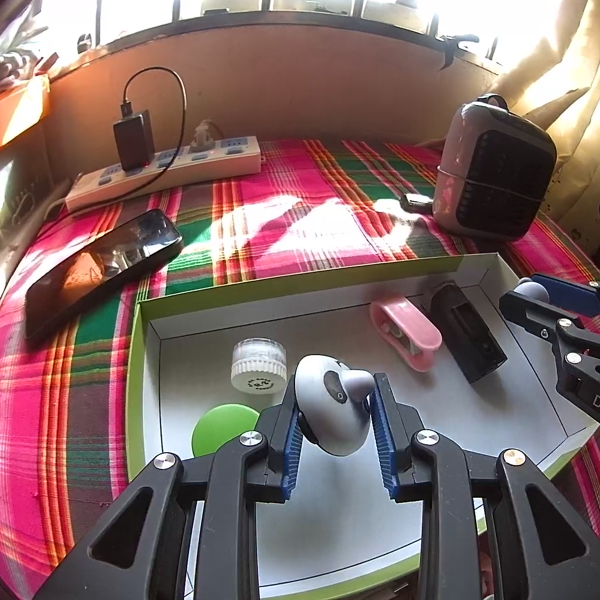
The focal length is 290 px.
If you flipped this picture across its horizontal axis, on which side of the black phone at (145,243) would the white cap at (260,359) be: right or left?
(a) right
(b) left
(a)
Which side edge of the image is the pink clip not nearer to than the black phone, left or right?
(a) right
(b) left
(b)
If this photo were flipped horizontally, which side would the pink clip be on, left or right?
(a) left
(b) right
(a)
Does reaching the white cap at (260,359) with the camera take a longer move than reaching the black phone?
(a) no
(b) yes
(a)
